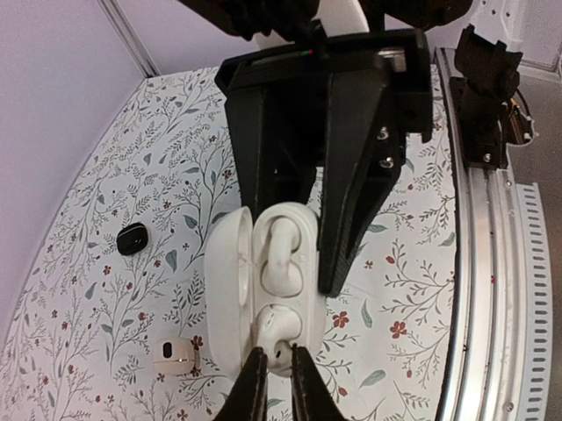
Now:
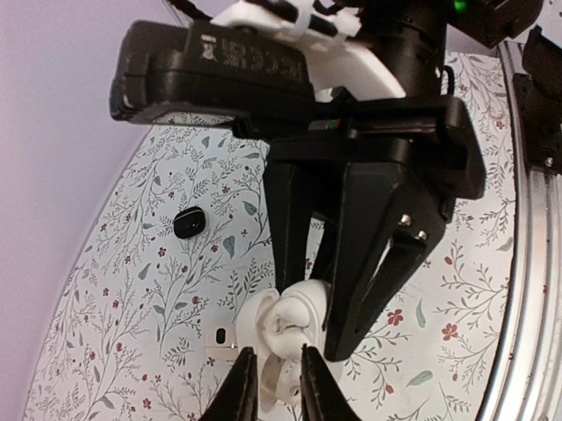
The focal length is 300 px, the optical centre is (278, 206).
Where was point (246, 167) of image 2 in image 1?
[186, 182]
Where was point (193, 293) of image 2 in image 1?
[139, 309]
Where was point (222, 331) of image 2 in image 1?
[168, 345]
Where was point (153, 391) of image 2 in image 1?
[107, 412]
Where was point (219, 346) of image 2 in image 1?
[168, 361]
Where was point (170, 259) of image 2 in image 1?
[115, 276]
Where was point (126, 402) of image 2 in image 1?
out of view
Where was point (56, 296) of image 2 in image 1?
[7, 321]
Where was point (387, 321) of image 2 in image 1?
[333, 324]
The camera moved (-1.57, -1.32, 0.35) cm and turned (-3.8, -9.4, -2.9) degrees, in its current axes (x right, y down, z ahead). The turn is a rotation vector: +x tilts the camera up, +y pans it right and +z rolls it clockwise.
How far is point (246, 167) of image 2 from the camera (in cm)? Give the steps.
Match in image 1: (186, 182)
Lens distortion: small
Corrected for the turn = (186, 182) rotated by (3.8, 9.4, 2.9) degrees = (239, 160)
Shift in x = 239 − 246 = -7 px, too small to triangulate
Depth ≈ 46.6 cm
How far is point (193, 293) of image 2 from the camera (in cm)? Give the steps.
Match in image 1: (139, 309)
Lens distortion: too large to triangulate
Depth ≈ 39.0 cm
